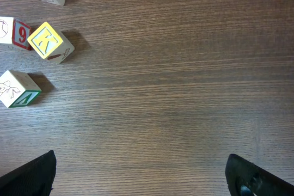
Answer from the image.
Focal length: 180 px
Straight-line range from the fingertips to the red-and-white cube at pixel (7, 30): 0.20 m.
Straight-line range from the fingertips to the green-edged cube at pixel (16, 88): 0.17 m.
